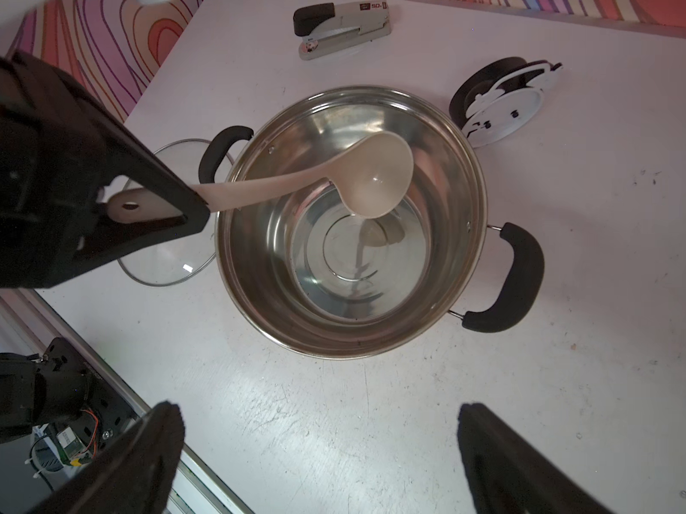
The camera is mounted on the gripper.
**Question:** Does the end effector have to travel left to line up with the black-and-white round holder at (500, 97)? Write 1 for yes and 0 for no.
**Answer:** 0

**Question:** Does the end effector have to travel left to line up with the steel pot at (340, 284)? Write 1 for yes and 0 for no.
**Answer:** 0

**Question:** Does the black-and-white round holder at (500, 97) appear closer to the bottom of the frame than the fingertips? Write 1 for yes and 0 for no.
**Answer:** 0

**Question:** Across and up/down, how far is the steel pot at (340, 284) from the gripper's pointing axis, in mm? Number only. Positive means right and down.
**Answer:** (18, 114)

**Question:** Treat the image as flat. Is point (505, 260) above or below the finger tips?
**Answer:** above

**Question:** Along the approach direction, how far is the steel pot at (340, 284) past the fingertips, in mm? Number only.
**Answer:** 265

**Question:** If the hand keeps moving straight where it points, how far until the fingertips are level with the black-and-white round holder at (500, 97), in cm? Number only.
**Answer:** 27.3

